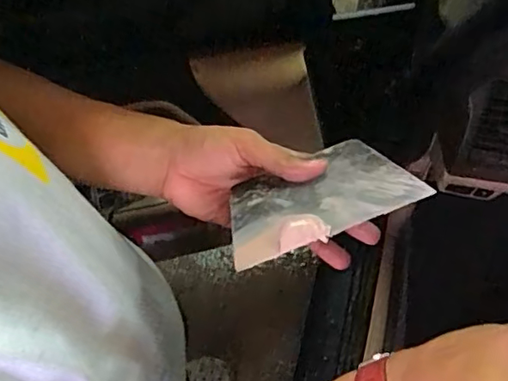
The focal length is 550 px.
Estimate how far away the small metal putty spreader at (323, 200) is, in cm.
40.9
